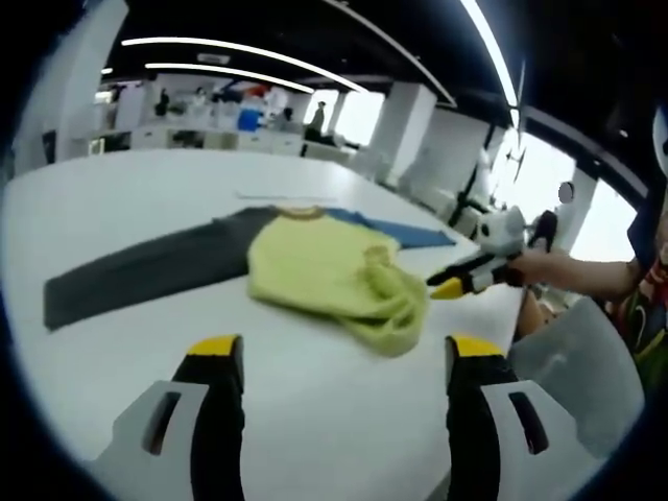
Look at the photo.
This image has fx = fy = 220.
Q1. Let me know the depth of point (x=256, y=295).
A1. 236 mm

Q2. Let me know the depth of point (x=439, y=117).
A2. 4071 mm

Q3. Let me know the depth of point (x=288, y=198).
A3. 552 mm

